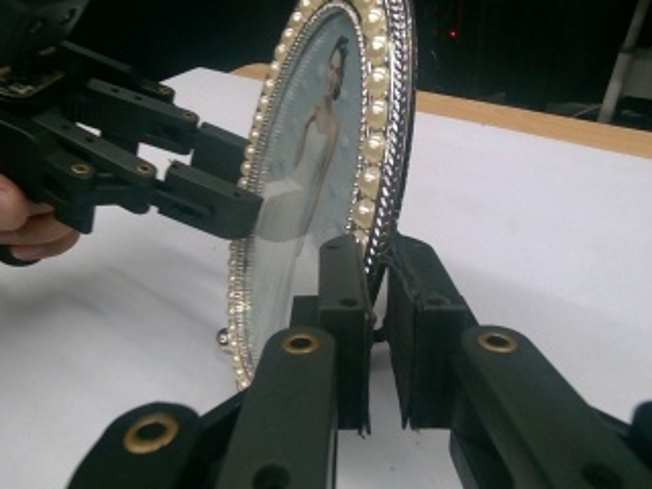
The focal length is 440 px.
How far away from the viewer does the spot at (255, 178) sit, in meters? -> approx. 0.21m
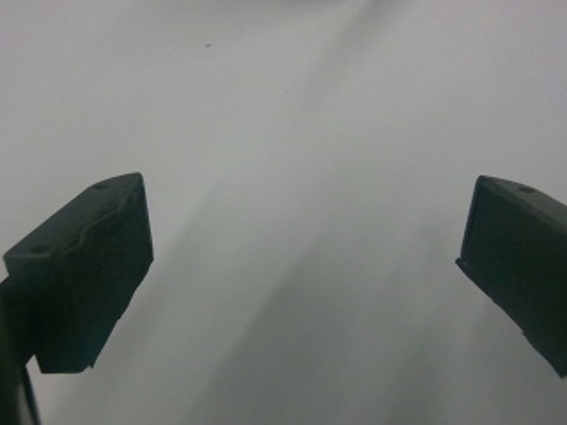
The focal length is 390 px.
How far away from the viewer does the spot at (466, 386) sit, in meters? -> approx. 0.11m
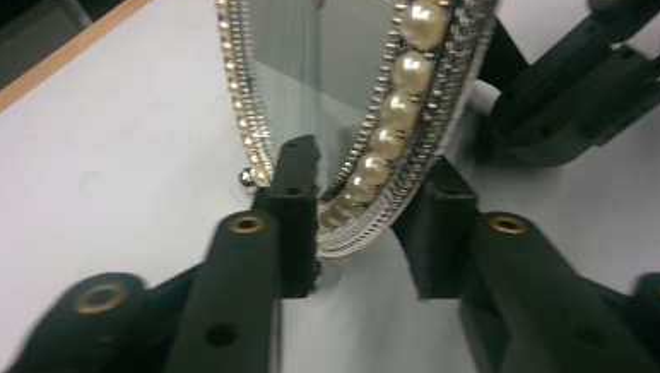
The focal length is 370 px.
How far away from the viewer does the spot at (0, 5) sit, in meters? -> approx. 1.43m
